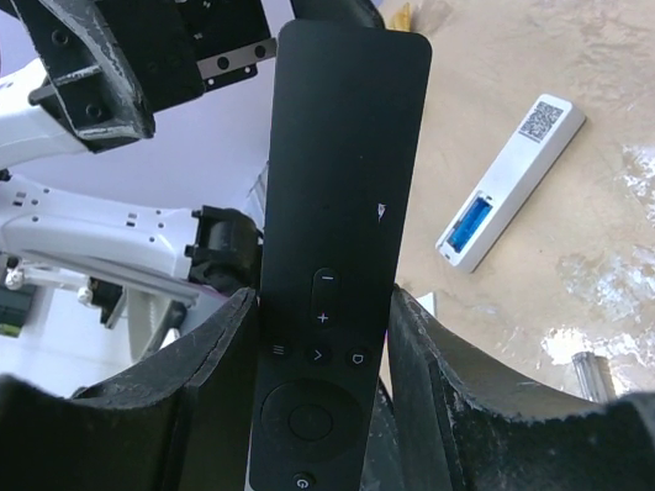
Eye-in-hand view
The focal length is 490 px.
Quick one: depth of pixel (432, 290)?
0.427 m
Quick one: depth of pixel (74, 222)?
0.474 m
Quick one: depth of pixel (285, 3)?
0.678 m
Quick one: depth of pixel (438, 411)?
0.085 m
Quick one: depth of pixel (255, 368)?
0.138 m
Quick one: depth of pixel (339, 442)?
0.155 m
